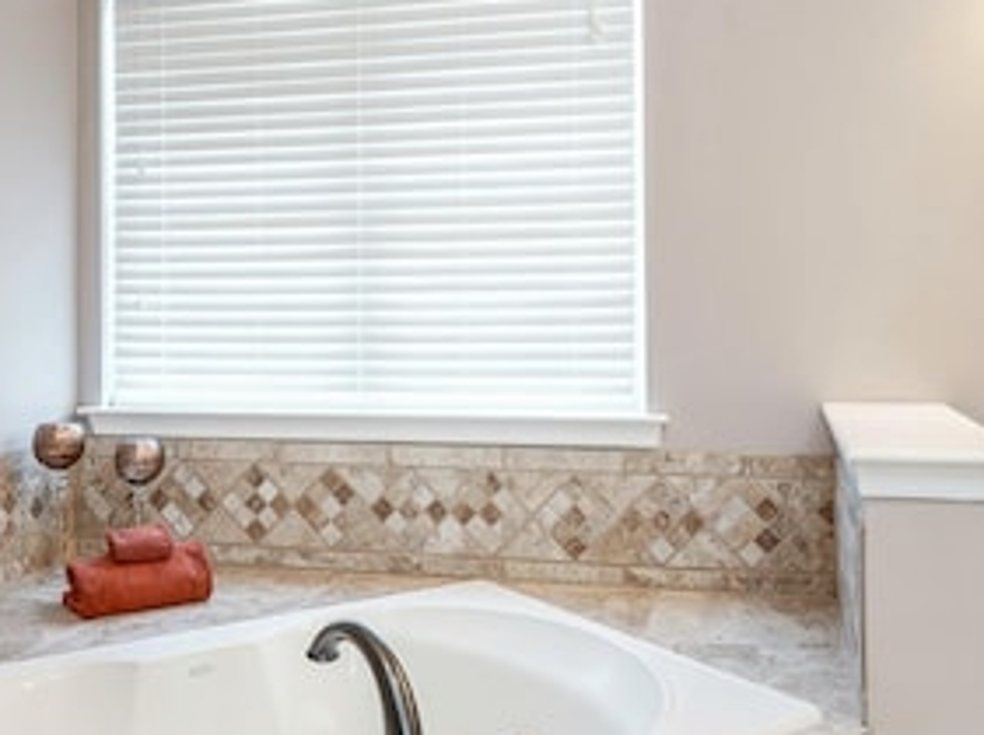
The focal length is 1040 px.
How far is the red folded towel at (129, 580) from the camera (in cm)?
230.5
